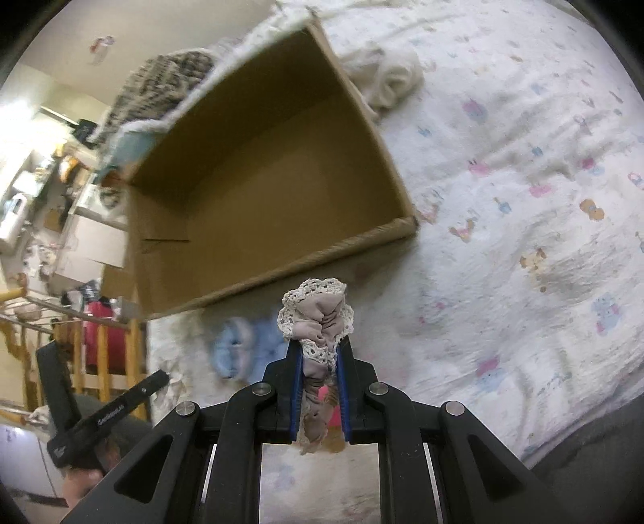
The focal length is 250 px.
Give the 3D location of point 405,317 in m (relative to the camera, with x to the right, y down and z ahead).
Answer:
(0.061, 0.027, 0.169)

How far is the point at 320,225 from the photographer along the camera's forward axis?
233 mm

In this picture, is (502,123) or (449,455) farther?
(502,123)

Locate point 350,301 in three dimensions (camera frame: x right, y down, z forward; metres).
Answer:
(0.024, 0.017, 0.199)

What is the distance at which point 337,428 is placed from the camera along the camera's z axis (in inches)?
6.52

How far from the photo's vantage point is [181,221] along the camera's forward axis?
309 mm

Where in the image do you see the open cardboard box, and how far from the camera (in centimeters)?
(262, 177), 26.0 centimeters

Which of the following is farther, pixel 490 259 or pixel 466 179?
pixel 466 179

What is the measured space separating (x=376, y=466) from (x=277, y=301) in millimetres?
170

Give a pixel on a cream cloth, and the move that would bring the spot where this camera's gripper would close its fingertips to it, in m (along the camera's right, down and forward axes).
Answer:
(390, 81), offset (0.074, -0.249, 0.065)

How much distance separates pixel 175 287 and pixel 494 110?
42.1 centimetres

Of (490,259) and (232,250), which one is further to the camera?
(232,250)

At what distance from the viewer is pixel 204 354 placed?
0.269 m

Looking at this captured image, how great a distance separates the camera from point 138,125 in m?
0.468

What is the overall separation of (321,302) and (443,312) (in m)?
0.095

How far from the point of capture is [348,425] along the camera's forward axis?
0.064 metres

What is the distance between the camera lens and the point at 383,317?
0.178 m

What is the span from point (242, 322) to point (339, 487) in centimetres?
15.3

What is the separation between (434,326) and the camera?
0.507 ft

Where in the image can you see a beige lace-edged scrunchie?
(317, 318)
